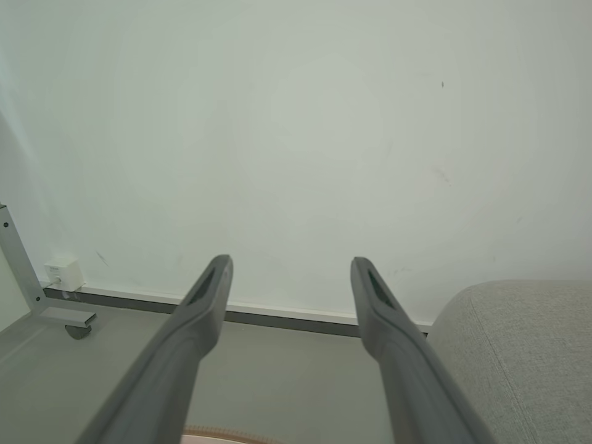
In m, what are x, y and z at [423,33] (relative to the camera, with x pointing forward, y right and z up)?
(0.527, 0.215, 0.318)

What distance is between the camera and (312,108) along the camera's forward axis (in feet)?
2.006

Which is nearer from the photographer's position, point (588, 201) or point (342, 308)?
point (588, 201)

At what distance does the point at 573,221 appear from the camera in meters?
0.569

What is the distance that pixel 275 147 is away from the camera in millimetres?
655

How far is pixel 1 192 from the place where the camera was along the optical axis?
2.925 feet

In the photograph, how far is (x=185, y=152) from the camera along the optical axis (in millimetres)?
706

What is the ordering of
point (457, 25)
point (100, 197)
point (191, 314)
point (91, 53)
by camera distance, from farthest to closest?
point (100, 197) > point (91, 53) > point (457, 25) > point (191, 314)

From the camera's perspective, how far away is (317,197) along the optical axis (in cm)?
67.4

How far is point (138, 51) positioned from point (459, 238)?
30.85 inches

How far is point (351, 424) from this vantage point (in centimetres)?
56.5

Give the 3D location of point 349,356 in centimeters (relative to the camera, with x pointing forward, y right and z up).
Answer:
(72.8, 13.4, -33.6)

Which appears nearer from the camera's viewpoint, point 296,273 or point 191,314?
point 191,314

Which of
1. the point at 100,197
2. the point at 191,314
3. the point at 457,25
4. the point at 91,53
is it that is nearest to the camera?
the point at 191,314

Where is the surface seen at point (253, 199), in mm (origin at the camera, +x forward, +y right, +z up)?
(709, -99, 52)

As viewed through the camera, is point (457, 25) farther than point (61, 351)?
No

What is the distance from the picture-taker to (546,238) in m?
0.594

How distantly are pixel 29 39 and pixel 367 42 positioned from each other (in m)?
0.772

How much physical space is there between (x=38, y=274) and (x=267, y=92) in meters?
0.946

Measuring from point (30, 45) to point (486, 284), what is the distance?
1.070 metres

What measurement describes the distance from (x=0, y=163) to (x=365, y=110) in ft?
3.361

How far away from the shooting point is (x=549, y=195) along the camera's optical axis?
565 millimetres

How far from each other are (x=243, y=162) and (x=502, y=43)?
0.515m
